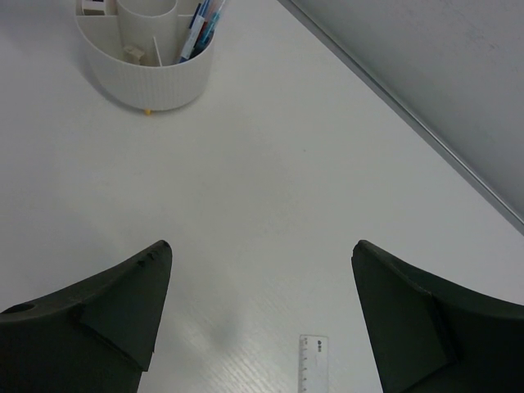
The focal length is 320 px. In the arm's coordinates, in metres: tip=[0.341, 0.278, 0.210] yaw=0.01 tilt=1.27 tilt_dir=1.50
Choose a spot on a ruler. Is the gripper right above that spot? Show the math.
Ruler: at (313, 374)
Where the gripper would land: (214, 303)
Offset right in the image ≈ 0.110 m
Offset up in the image ≈ -0.073 m
Image right, in the arm's axes = (cos(yaw), sin(yaw)) = (cos(0.01), sin(0.01)) = (1.000, 0.010)
Image up, in the arm's axes = (-sin(yaw), cos(yaw)) = (-0.010, 1.000)
Move = offset right · image right + offset up · image up = 0.110 · (1.000, 0.010) + (-0.073) · (-0.010, 1.000) = (0.111, -0.072) m
Target = tip + move = (0.341, 0.278) + (0.111, -0.072) = (0.452, 0.206) m
Length of the move = √(0.111² + (-0.072)²) = 0.132 m
Lined up (within 0.02 m)? 0.132 ≥ 0.02, so no
